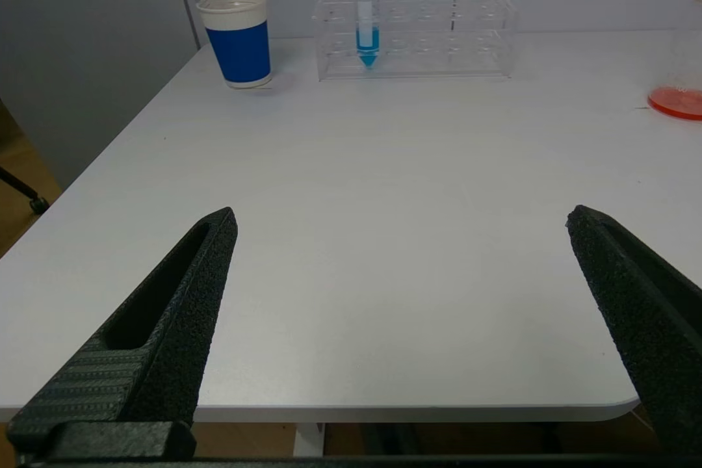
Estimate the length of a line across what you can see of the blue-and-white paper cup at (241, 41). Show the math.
Real size ≈ 6.6 cm
Endpoints: (212, 44), (268, 40)
Apparent size = sqrt((268 - 212)^2 + (44 - 40)^2) = 56 px
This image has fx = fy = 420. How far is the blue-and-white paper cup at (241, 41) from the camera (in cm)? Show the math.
Distance from the camera = focal length * real size / apparent size = 420 * 6.6 / 56 = 49.5 cm
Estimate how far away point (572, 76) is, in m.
0.527
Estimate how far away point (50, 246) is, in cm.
32.3
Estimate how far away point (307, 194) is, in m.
0.358
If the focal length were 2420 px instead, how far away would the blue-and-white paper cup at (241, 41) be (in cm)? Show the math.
Distance from the camera = focal length * real size / apparent size = 2420 * 6.6 / 56 = 285.2 cm
